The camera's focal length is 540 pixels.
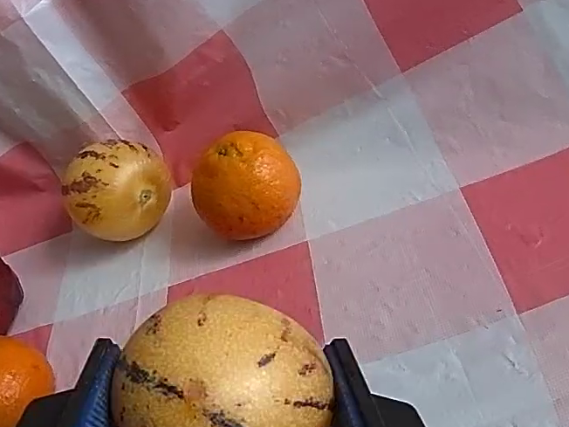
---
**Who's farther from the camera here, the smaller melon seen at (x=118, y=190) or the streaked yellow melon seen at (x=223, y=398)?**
smaller melon

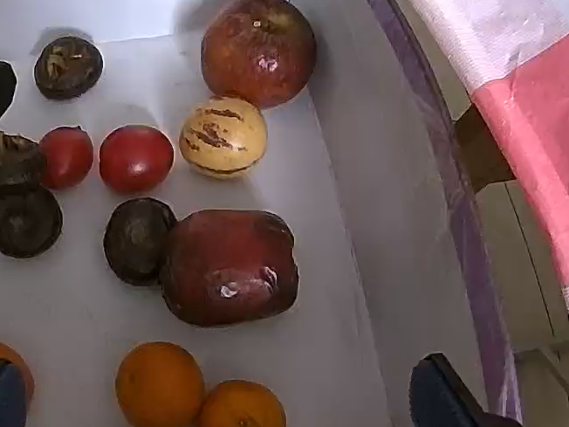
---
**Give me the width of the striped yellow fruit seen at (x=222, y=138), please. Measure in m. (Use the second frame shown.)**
0.042

